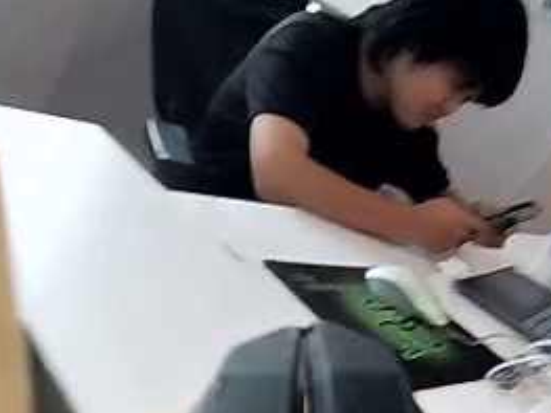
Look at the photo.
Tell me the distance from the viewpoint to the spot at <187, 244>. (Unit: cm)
Roughly 69.7 centimetres from the viewpoint.
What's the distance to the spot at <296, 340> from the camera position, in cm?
It's roughly 9.0 centimetres from the lens.
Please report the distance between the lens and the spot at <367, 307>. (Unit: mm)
Roughly 753 millimetres.
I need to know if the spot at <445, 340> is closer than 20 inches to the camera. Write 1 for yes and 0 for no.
0
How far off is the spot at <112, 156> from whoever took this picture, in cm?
Depth: 83.9 centimetres.
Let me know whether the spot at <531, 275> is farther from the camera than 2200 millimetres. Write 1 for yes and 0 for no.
0
